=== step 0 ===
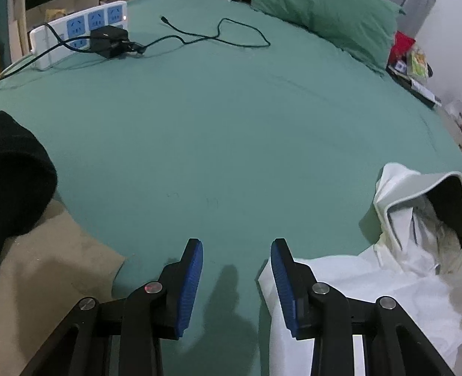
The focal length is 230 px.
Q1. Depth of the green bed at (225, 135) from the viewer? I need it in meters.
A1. Close to 0.240 metres.

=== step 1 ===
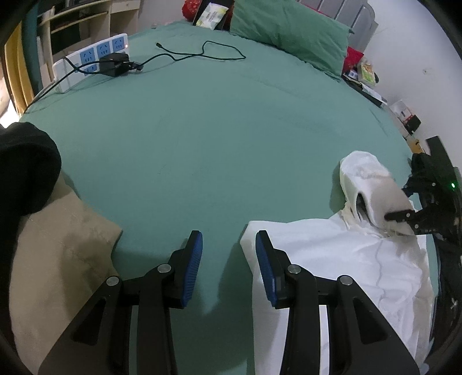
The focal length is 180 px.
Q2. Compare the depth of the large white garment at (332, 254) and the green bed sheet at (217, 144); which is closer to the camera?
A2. Closer: the large white garment

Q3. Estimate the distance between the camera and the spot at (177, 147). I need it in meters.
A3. I'd estimate 0.182 metres.

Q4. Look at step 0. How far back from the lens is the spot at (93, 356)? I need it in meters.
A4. 0.045 metres.

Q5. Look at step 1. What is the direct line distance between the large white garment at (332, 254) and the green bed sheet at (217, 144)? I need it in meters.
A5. They're about 0.174 metres apart.

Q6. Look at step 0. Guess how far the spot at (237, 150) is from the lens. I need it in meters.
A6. That's 0.231 metres.

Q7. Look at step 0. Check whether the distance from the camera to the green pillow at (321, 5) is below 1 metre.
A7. yes

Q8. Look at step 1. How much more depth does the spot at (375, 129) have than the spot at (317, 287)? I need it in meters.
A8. by 0.374 metres

